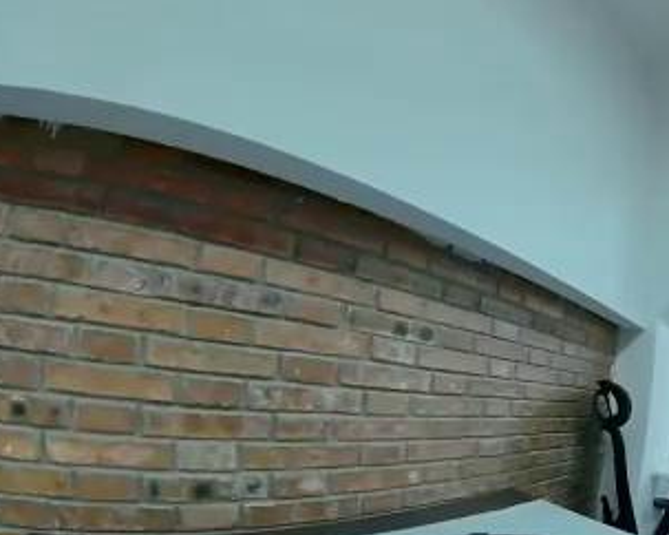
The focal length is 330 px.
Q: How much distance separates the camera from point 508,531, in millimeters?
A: Estimated at 496mm.
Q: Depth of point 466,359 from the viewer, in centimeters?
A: Its depth is about 79.1cm.
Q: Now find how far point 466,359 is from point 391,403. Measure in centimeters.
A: About 24.3cm, straight-line.
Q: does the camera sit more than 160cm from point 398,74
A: nope
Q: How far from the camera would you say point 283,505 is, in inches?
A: 22.9in from the camera.
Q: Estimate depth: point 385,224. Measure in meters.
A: Point 385,224 sits about 0.781m away.
